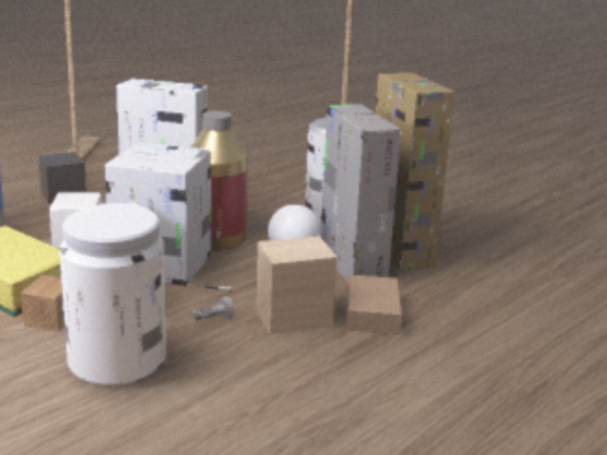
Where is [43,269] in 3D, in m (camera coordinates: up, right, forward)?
(-0.037, -0.232, 0.657)

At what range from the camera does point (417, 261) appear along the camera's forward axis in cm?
76.8

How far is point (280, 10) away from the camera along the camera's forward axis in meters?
2.691

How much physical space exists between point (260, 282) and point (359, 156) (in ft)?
0.475

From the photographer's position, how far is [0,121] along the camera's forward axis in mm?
1204

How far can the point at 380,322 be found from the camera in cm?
65.0

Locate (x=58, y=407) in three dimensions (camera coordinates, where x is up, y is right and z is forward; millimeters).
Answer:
(-129, -176, 538)

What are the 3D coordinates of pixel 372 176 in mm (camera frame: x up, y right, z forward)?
(47, 63, 686)

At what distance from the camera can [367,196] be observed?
692 millimetres

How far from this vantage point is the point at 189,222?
69.7 centimetres

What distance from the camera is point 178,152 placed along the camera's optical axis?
2.364 ft

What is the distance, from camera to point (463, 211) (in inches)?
36.33

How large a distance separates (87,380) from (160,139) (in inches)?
12.73

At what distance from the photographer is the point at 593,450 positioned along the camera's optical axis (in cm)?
53.3
